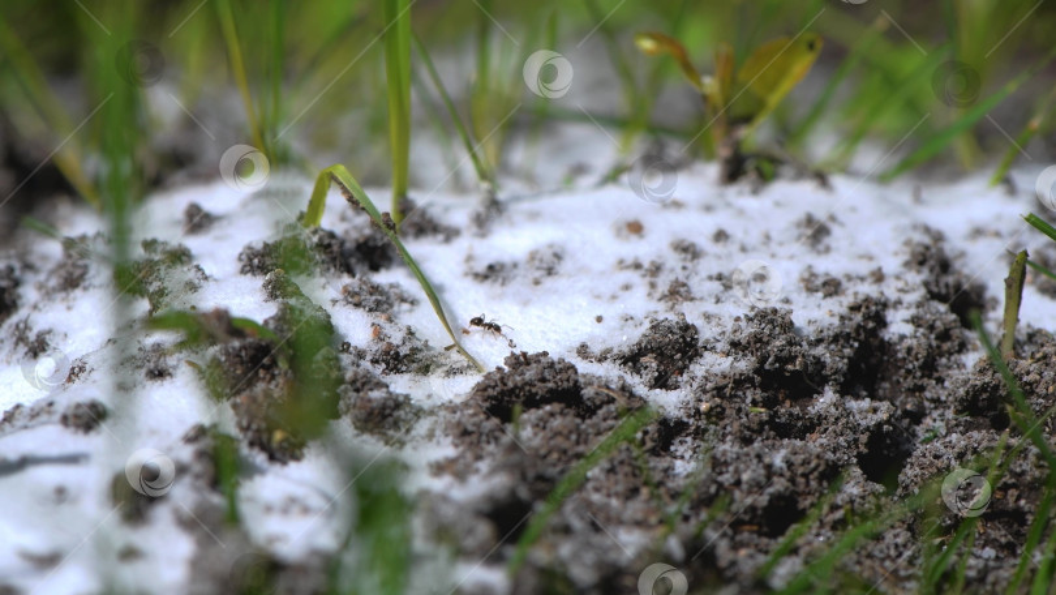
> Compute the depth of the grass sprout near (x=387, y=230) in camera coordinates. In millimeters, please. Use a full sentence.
Relative to the camera, the grass sprout near (x=387, y=230) sits at a depth of 135 millimetres.
